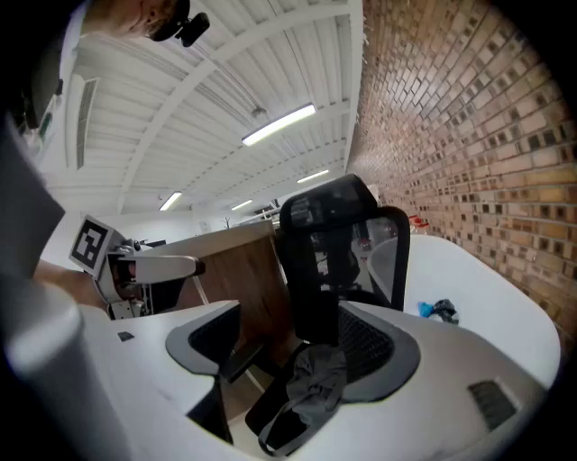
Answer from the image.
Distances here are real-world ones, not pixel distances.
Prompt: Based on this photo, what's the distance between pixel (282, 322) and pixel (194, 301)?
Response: 0.44 m

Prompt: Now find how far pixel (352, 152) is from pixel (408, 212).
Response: 2.58 m

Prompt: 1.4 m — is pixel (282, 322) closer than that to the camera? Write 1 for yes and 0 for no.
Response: 1

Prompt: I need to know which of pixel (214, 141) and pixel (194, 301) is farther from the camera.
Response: pixel (214, 141)

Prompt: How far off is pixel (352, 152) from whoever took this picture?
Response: 3.09 m

